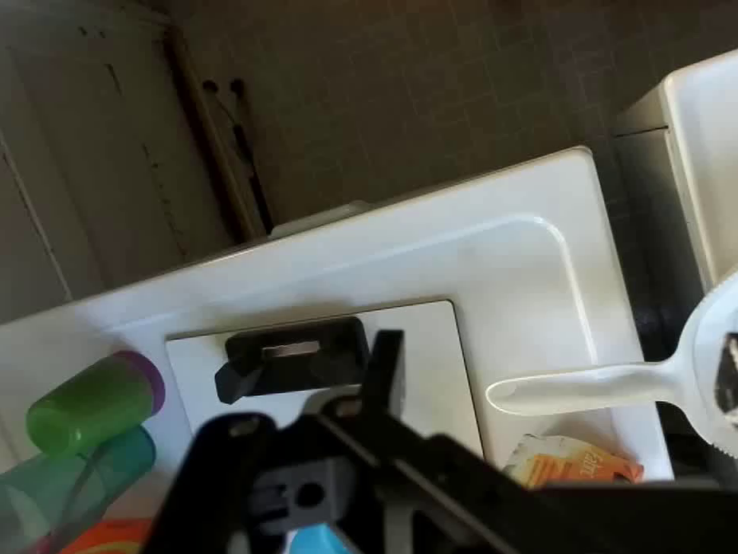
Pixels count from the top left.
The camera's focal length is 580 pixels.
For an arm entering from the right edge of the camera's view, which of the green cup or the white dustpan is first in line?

the white dustpan

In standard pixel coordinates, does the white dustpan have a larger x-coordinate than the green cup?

yes

